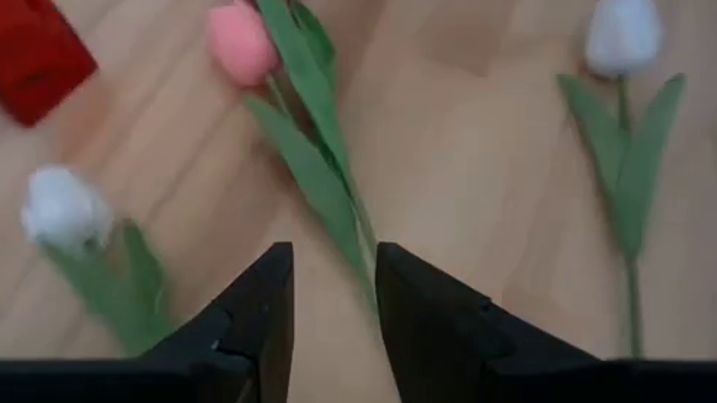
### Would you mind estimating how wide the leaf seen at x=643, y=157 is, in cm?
1.8 centimetres

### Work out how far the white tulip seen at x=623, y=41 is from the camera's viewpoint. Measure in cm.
24.9 centimetres

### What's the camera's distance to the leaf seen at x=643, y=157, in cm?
24.0 centimetres

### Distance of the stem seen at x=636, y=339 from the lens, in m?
0.207 metres

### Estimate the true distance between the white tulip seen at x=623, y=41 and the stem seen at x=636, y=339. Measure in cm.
15.3 centimetres

